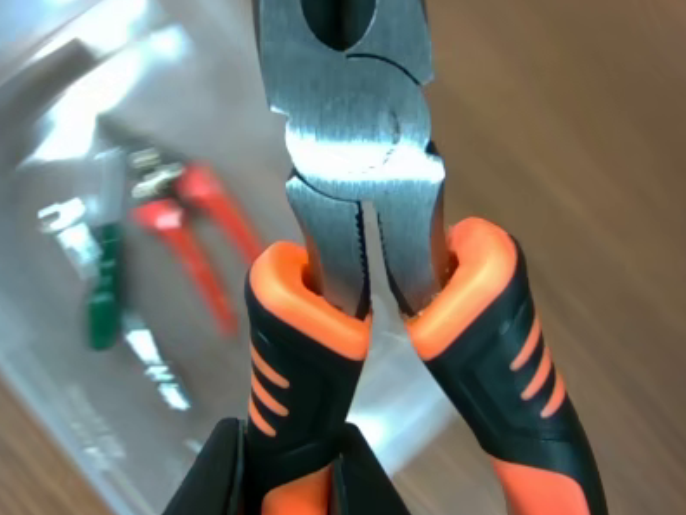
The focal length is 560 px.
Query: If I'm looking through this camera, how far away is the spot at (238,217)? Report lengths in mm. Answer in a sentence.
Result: The camera's distance to the spot at (238,217) comes out to 346mm.
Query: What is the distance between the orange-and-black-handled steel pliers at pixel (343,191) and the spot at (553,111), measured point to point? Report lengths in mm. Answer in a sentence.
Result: The distance from the orange-and-black-handled steel pliers at pixel (343,191) to the spot at (553,111) is 360mm.
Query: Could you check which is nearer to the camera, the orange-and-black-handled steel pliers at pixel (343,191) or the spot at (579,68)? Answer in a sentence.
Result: Between the orange-and-black-handled steel pliers at pixel (343,191) and the spot at (579,68), the one that comes first in depth is the orange-and-black-handled steel pliers at pixel (343,191).
